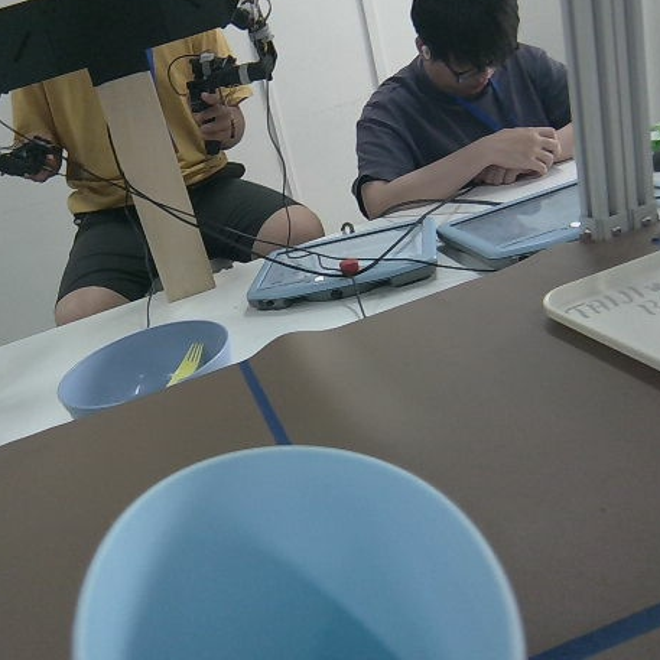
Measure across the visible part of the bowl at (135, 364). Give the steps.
Real size ≈ 19.4 cm
Edges: (59, 393), (227, 331)
Size in pixels = √((227 - 59)² + (393 - 331)²) = 179 px
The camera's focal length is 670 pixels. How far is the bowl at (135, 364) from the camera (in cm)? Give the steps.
Depth = focal length · real size / size in pixels = 670 · 19.4 / 179 = 72.6 cm
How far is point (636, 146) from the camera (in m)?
0.62
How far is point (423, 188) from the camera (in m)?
1.32
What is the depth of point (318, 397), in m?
0.54
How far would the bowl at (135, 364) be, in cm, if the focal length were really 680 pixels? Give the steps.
Depth = focal length · real size / size in pixels = 680 · 19.4 / 179 = 73.7 cm
